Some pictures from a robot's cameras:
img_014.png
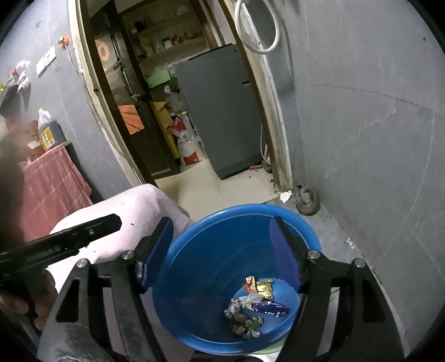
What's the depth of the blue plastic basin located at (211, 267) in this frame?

35.6cm

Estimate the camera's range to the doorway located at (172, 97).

149.5cm

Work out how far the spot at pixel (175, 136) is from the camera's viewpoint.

159.1cm

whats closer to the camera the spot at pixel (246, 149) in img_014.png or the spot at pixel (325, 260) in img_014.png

the spot at pixel (325, 260) in img_014.png

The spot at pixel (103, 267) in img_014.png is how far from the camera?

6.4cm

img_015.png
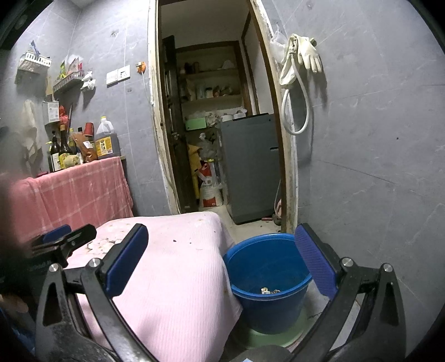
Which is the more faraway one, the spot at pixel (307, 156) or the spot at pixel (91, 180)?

the spot at pixel (307, 156)

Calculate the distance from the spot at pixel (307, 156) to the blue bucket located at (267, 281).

71.7cm

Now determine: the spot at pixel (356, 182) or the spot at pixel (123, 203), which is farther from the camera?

the spot at pixel (123, 203)

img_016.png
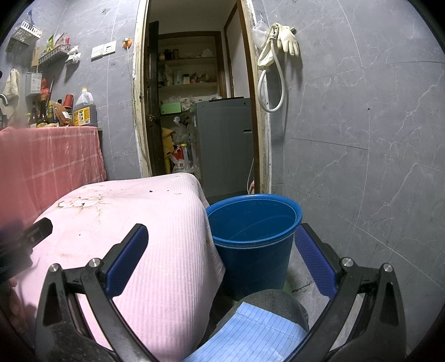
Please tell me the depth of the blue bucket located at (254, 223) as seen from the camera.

55.3cm

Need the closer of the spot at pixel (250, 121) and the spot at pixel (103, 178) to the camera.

the spot at pixel (103, 178)

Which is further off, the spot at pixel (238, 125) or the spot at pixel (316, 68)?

the spot at pixel (238, 125)

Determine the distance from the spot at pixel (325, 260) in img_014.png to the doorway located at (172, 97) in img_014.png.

171.7cm

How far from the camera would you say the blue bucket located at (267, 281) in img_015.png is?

53.6cm

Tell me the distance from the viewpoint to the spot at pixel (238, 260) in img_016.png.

32.8cm

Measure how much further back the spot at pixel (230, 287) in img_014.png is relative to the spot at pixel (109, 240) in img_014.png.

18.1cm

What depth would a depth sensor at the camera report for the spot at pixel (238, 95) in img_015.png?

202.5cm

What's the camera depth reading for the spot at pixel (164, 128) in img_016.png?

173.7cm

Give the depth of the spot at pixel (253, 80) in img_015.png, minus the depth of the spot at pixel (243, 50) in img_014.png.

116.3cm

